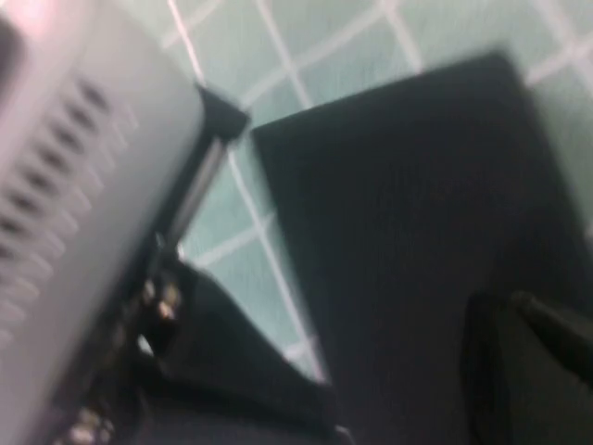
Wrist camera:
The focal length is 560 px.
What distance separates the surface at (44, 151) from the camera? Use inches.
2.4 inches
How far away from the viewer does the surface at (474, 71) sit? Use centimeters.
17.7 centimeters
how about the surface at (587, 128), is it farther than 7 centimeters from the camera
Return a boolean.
true
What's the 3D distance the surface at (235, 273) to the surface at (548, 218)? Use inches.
4.5 inches
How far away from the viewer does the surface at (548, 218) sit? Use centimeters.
16.4 centimeters
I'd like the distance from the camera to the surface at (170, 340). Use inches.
5.1 inches
